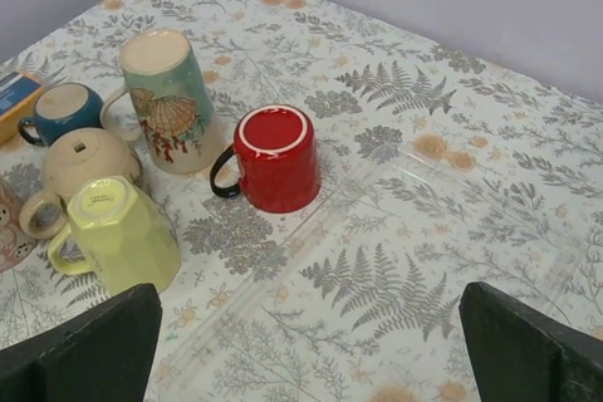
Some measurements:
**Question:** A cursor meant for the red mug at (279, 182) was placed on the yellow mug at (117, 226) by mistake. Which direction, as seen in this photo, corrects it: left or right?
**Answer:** right

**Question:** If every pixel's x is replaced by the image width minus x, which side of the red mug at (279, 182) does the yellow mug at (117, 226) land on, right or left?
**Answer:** right

